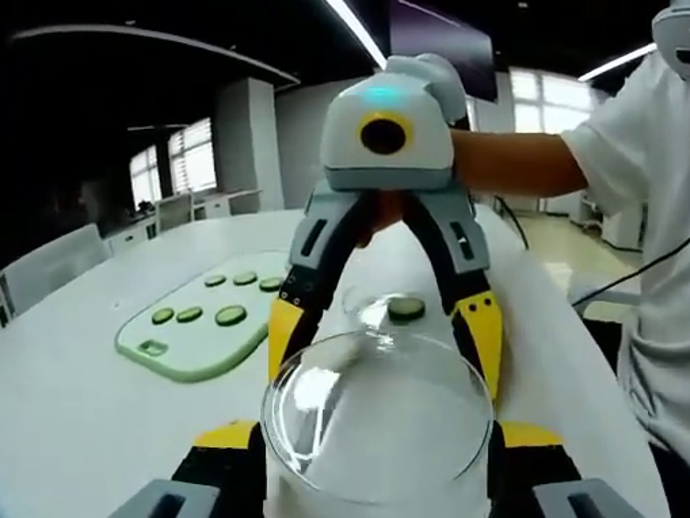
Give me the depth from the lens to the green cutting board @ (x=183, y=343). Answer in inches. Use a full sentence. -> From the lens, the green cutting board @ (x=183, y=343) is about 8.7 in away.
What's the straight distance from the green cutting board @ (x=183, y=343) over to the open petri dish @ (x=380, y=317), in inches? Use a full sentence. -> Measured in 3D, the distance from the green cutting board @ (x=183, y=343) to the open petri dish @ (x=380, y=317) is 7.1 in.
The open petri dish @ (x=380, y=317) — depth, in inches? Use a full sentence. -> Along the camera's viewing axis, the open petri dish @ (x=380, y=317) is 9.5 in out.
